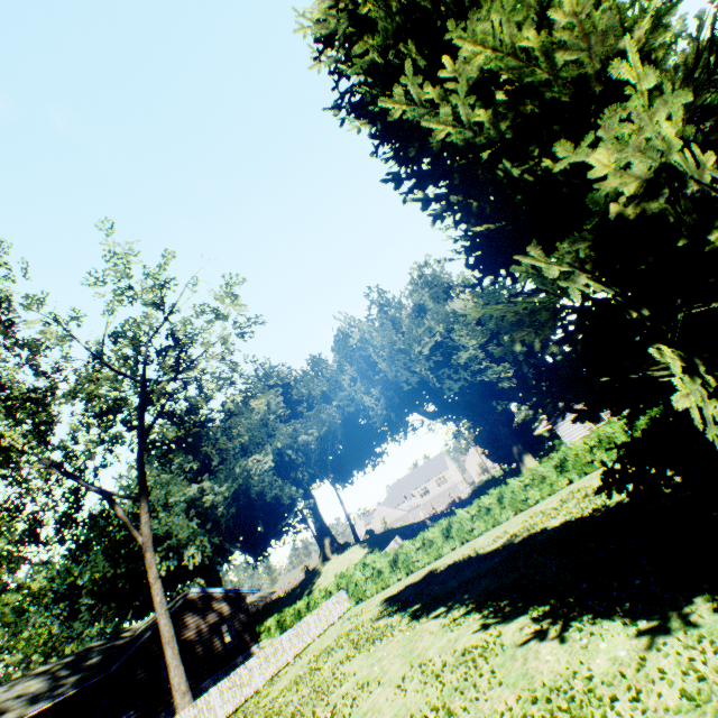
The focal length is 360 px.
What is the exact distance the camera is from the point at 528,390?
373 inches

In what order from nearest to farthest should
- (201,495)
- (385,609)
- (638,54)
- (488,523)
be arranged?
1. (638,54)
2. (385,609)
3. (488,523)
4. (201,495)

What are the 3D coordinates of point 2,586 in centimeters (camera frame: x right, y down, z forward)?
(-7913, 5047, 7975)

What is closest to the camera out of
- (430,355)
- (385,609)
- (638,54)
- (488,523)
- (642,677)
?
(642,677)

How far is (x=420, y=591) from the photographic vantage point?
58.2 ft

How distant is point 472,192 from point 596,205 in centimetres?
440

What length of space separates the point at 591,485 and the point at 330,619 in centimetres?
1819

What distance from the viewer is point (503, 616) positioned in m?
9.13

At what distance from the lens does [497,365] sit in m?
35.4

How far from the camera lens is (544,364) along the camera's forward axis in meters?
10.7

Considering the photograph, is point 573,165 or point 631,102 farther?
point 573,165

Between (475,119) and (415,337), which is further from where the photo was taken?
(415,337)

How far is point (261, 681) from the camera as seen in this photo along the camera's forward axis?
17.6 m

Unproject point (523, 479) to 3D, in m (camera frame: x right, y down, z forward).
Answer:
(10.45, 7.67, 22.83)

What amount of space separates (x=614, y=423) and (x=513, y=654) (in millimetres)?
19256

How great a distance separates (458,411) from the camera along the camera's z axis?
34594 mm

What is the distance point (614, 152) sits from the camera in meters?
5.54

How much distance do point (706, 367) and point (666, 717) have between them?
14.1ft

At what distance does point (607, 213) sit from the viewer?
17.8ft

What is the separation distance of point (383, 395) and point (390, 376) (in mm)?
5891

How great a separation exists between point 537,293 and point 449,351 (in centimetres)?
2351

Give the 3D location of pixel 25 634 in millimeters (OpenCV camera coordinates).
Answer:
(-54706, 45144, 58844)

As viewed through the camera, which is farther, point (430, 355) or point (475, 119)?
point (430, 355)
